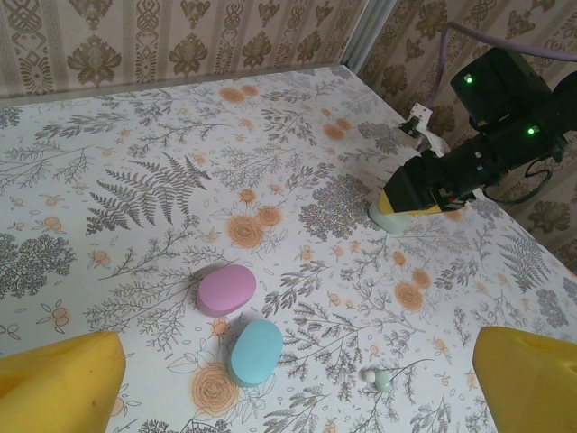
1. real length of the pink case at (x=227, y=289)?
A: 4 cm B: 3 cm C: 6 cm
C: 6 cm
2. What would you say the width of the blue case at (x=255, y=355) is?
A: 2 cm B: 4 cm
B: 4 cm
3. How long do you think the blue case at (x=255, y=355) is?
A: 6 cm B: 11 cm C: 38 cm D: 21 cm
A: 6 cm
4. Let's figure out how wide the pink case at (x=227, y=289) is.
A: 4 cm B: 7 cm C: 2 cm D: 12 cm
A: 4 cm
